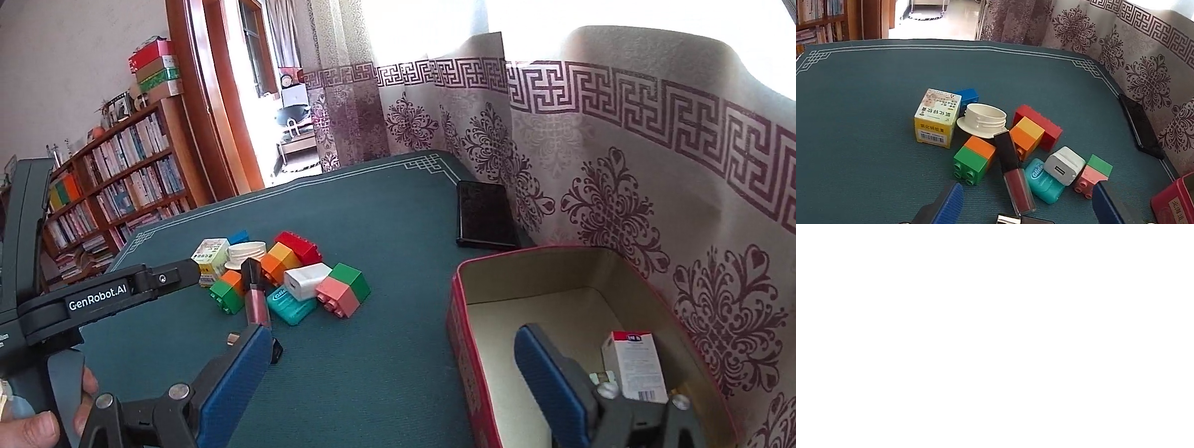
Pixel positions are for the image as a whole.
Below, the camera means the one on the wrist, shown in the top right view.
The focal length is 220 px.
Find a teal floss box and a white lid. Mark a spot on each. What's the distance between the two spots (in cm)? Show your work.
Teal floss box: at (1044, 181), depth ~ 24.0 cm
White lid: at (982, 121), depth ~ 24.3 cm
Gap across the image ~ 9.7 cm
Depth gap = 24.3 - 24.0 = 0.3 cm
Straight-line distance = sqrt(gap across the image**2 + depth gap**2) = sqrt(9.7**2 + 0.3**2) = 9.7 cm
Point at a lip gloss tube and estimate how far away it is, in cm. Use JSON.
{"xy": [1015, 174], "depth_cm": 22.1}
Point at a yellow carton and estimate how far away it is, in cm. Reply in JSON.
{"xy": [935, 116], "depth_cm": 22.3}
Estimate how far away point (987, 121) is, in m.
0.24
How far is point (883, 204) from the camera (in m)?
0.18
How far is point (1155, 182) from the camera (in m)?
0.30
